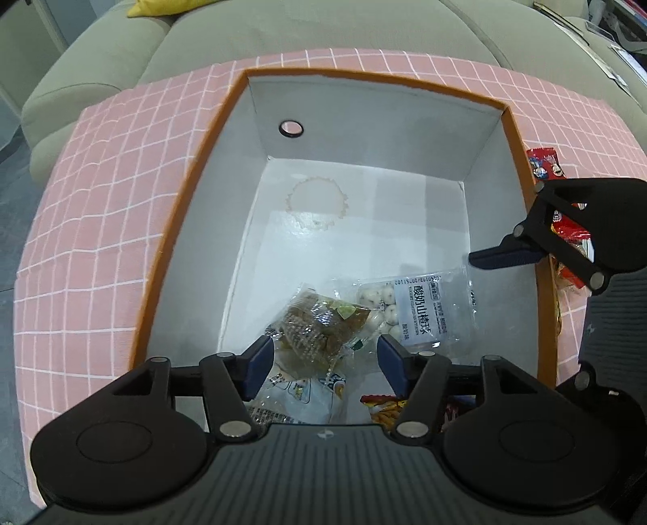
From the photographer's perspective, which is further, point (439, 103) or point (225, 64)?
point (225, 64)

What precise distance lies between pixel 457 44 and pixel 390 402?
0.604m

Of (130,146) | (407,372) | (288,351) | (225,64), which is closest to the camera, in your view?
(407,372)

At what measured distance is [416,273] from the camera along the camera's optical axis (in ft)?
0.832

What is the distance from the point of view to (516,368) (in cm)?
8.2

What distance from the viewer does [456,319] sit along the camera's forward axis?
0.230 m

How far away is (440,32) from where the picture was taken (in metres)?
0.421

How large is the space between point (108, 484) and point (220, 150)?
19.9 cm

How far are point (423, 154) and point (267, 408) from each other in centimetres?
24.8

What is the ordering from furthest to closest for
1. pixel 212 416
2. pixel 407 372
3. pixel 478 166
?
pixel 478 166
pixel 407 372
pixel 212 416

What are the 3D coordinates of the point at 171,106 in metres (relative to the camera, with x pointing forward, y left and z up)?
(0.342, 0.218, 0.234)

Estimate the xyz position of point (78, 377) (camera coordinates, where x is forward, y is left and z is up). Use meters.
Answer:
(0.217, 0.253, -0.110)

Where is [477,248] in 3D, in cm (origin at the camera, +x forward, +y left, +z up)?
(24.4, -13.6, 1.9)

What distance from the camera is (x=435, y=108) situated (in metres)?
0.204

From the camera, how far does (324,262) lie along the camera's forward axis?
10.17 inches

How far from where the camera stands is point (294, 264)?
0.847 feet

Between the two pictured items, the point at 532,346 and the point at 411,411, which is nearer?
the point at 411,411

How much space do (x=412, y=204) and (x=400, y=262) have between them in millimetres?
62

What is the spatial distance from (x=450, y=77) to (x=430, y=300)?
0.356 m

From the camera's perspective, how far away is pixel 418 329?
217 mm

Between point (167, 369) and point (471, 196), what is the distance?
0.923 ft

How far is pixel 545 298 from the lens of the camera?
13.5cm
